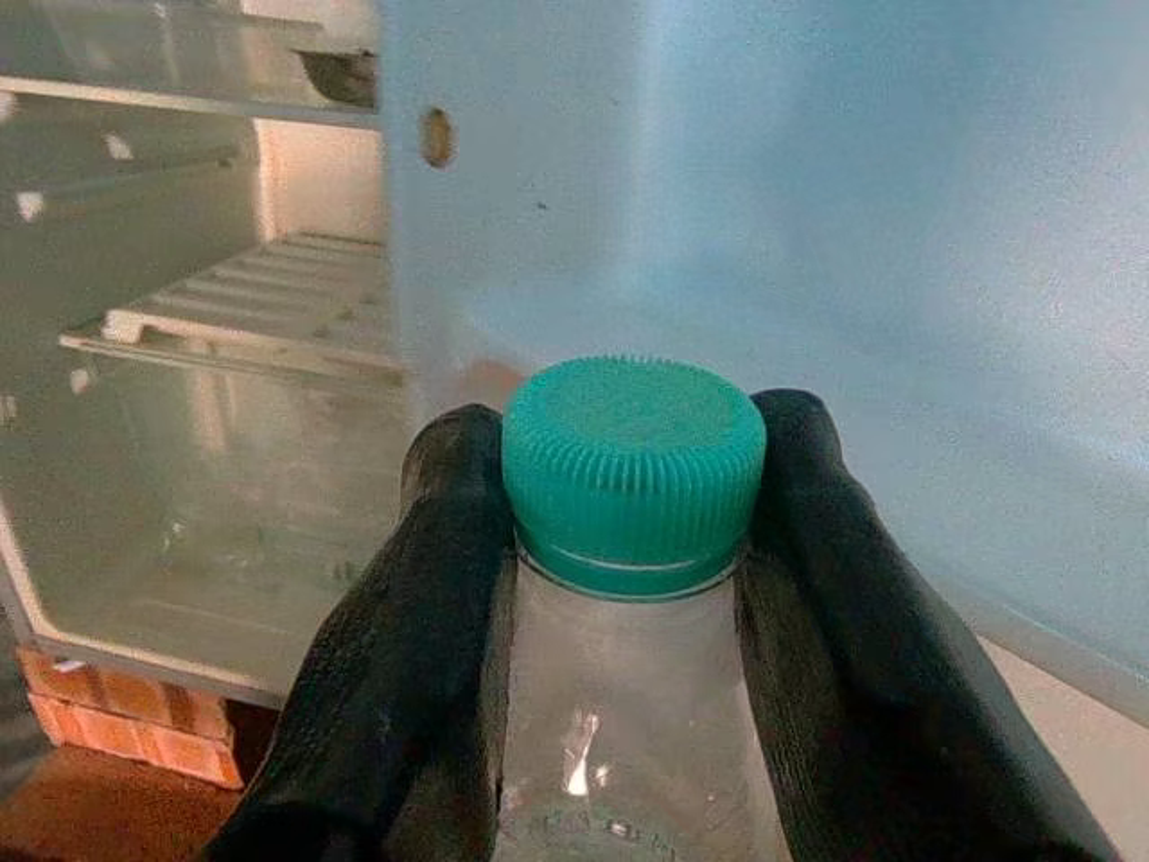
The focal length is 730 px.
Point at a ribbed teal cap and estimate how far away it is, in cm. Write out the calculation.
Position in the image: (632, 457)
Opposite edges: (504, 462), (757, 493)
Size in the image = √((757 - 504)² + (493 - 462)²) = 255 px
Real size ≈ 2.8 cm
Depth = focal length × real size / size in the image = 730 × 2.8 / 255 = 8.0 cm
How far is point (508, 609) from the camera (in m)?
0.078
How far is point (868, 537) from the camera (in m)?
0.068
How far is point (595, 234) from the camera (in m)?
0.220
